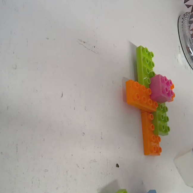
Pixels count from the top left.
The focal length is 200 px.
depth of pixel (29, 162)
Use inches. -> roughly 6.9 in
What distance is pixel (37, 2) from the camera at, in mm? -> roughly 237 mm
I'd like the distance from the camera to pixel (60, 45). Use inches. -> roughly 9.6 in
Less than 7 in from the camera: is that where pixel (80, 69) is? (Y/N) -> N
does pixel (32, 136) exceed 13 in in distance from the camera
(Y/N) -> N
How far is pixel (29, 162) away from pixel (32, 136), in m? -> roughly 0.023 m
